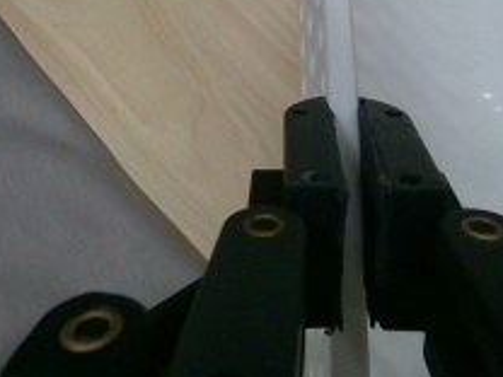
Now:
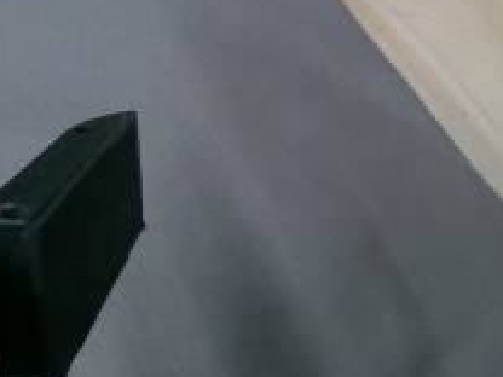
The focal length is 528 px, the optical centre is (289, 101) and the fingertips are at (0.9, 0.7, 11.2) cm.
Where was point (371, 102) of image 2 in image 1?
[8, 119]
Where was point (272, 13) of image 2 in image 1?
out of view
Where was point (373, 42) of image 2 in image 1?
[30, 57]
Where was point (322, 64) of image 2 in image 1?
out of view
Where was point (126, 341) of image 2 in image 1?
out of view
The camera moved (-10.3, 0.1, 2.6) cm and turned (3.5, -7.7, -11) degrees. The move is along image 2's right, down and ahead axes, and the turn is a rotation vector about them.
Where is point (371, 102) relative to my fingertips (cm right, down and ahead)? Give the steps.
Match in image 1: (8, 119)
Lens distortion: small
Without the rotation = (8, 119) rotated by (-3.5, 7.7, 11) degrees = (92, 105)
Shift in x = 92 - 371 = -279 px
Pixels from centre = 92 - 289 = -197 px
Depth = (focal length * move right - pixels from centre * move ahead) / shift = (528 * (-10.3) - (-197) * 2.6) / (-279) = (-5438.4 - (-512.2)) / (-279) = -4926.2 / (-279) = 17.7 cm
Right of the camera = (x - centre x) * depth / focal length = (371 - 289) * 17.7 / 528 = 2.7 cm
Down from the camera = (y - centre y) * depth / focal length = (102 - 101) * 17.7 / 528 = 0.0 cm
Offset = (right, down, depth) - fingertips = (2.7, 0.0, 17.7) - (0.9, 0.7, 11.2) = (1.8, -0.7, 6.5) cm
Between the fingers? no
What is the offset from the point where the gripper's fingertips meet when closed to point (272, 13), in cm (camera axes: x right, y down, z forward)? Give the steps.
Match in image 1: out of view, so can't triangulate
Depth by eye ≈ 18.5 cm
Right of the camera = (x - centre x) * depth / focal length = (272 - 289) * 18.5 / 528 = -0.6 cm
Down from the camera = (y - centre y) * depth / focal length = (13 - 101) * 18.5 / 528 = -3.1 cm
Offset = (right, down, depth) - fingertips = (-0.6, -3.1, 18.5) - (0.9, 0.7, 11.2) = (-1.5, -3.8, 7.3) cm
Between the fingers? no
